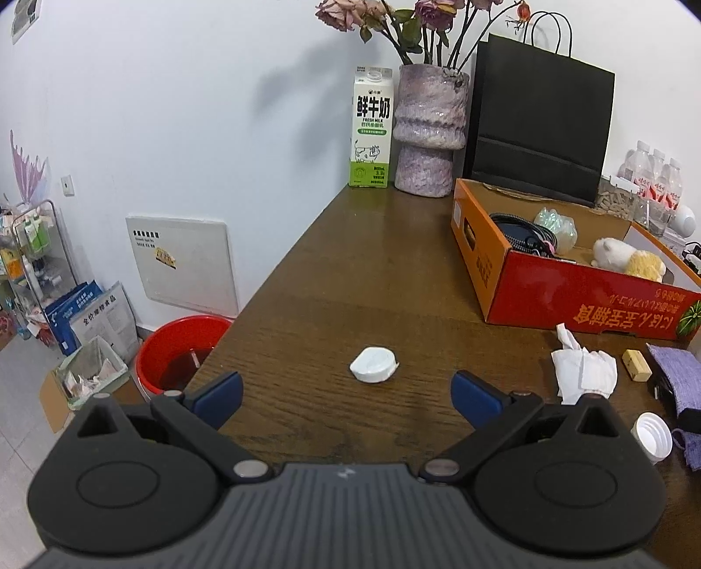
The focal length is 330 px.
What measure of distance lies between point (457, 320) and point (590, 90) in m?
0.514

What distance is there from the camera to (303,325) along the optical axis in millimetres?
256

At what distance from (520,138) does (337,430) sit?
54.7cm

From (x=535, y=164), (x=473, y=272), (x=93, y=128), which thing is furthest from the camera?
(x=93, y=128)

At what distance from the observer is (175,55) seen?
589mm

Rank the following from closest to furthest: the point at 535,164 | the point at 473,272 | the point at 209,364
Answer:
the point at 209,364 < the point at 473,272 < the point at 535,164

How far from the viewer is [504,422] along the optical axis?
0.076 meters

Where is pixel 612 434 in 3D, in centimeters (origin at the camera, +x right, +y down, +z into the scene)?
(7.4, 4.0, 6.3)

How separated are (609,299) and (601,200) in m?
0.399

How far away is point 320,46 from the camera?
54.5cm

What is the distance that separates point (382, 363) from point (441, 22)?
0.472m

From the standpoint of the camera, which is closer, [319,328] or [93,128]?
[319,328]

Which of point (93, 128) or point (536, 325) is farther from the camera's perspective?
point (93, 128)

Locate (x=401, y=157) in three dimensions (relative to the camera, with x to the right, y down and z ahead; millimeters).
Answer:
(100, -251, 561)

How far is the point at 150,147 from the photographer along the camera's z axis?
0.748 metres

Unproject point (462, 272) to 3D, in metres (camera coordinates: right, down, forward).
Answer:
(0.123, -0.022, 0.337)

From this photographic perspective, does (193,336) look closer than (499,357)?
No

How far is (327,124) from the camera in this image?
64.0 cm

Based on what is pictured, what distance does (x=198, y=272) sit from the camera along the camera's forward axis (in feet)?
3.079

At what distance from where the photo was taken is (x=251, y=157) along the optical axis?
716 mm

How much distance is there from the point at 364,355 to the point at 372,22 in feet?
1.614

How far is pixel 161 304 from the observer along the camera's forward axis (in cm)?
108.2

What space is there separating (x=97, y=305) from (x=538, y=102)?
4.737ft
